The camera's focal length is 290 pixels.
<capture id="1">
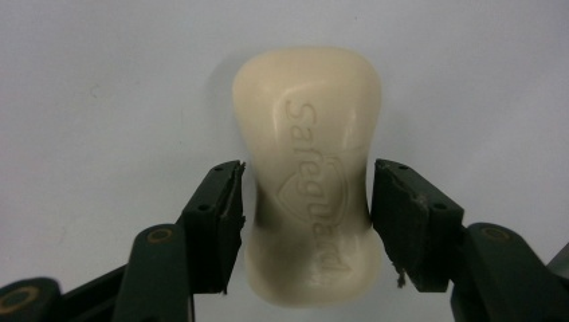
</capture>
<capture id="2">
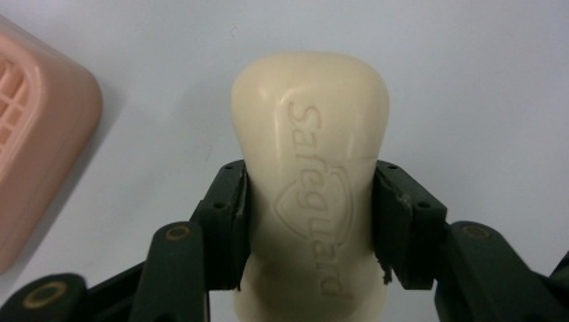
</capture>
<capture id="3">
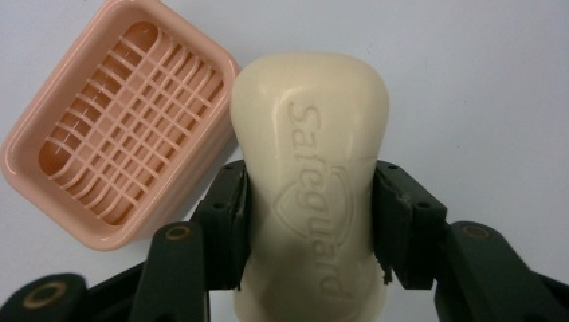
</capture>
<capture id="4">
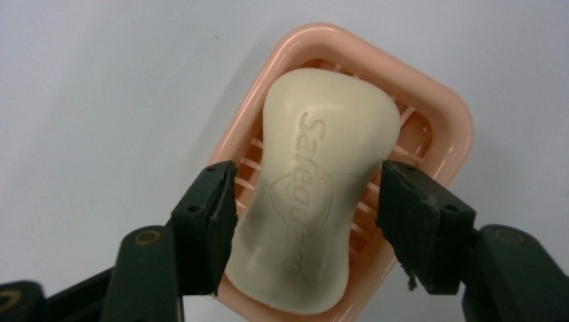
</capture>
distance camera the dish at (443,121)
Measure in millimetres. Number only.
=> 111
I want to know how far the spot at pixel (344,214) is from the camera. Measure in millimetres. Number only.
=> 95
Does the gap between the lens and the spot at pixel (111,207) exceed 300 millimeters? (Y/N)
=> N
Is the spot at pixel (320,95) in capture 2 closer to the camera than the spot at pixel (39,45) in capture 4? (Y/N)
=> Y
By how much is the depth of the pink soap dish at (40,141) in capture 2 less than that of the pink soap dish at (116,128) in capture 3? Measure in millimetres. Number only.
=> 44
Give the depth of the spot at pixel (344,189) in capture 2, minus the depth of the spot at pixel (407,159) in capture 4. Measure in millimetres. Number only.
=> -45
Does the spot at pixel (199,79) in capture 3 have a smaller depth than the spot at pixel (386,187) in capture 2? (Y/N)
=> N
